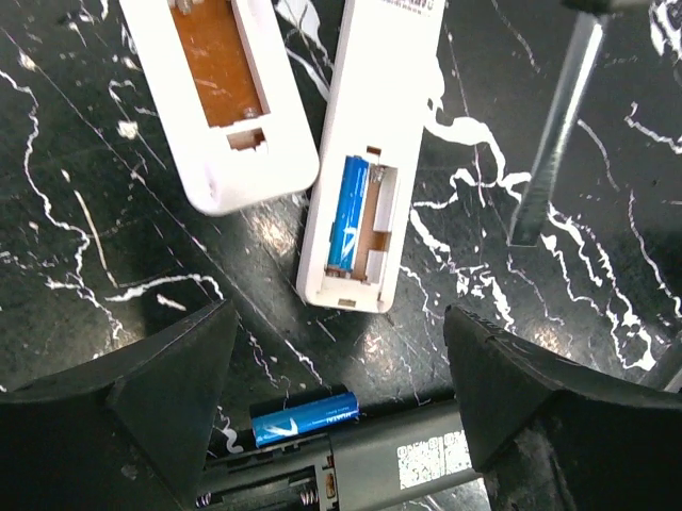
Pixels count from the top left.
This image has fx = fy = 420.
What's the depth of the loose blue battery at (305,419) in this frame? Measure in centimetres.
About 16.4 cm
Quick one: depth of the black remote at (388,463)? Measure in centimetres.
About 16.9 cm
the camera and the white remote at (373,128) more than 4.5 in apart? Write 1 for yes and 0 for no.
1
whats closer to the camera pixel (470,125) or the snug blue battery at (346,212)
The snug blue battery at (346,212)
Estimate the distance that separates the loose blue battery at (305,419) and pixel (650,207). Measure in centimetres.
About 21.3 cm
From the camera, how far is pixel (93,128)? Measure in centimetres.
About 14.5 cm
